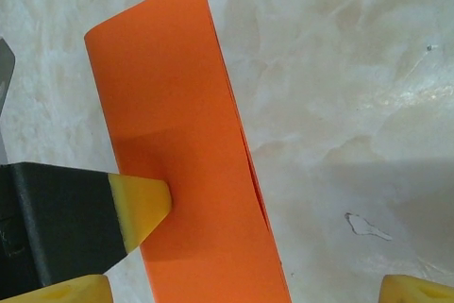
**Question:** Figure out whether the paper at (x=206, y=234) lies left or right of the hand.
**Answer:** left

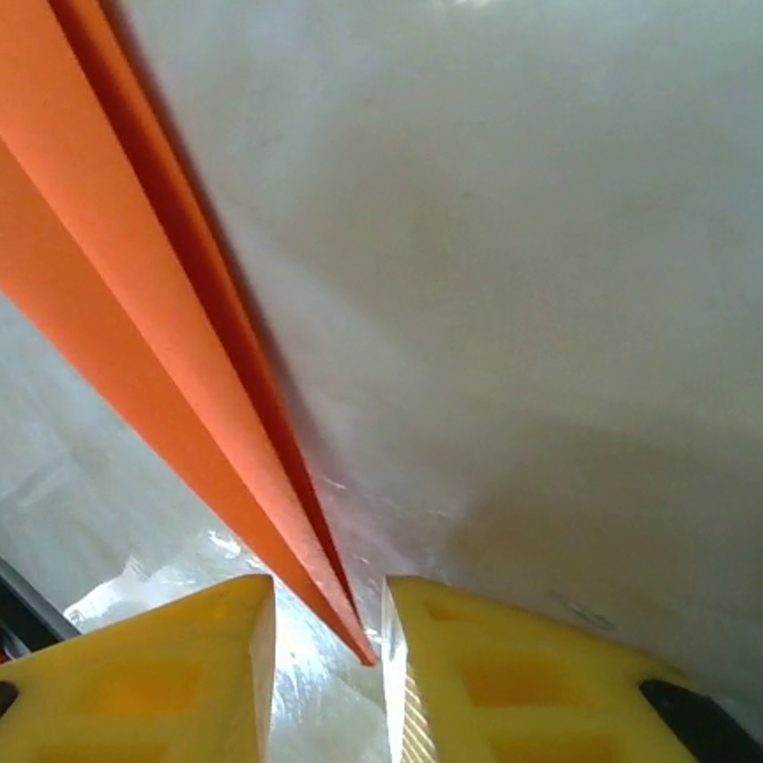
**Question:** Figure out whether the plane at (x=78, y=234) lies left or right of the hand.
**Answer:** left

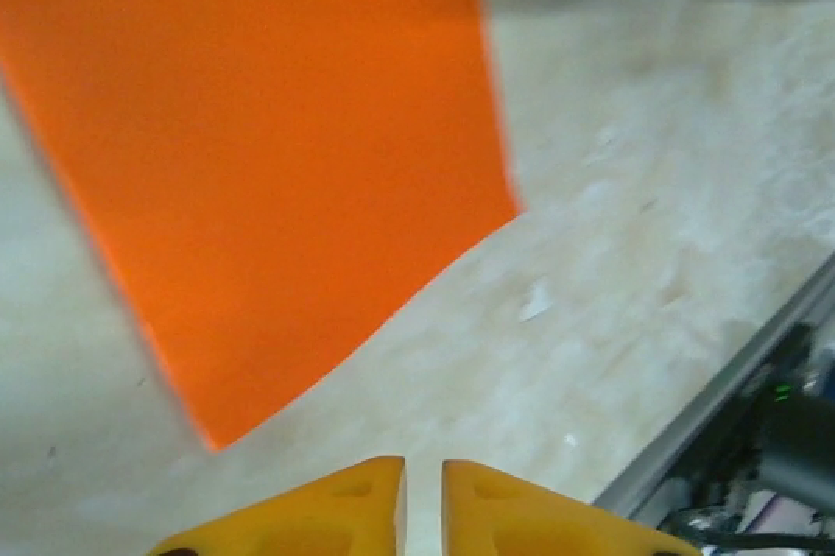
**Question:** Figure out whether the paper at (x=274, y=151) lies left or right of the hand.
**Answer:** left

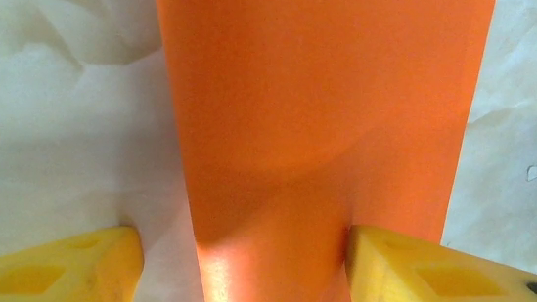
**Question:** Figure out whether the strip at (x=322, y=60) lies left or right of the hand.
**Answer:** right

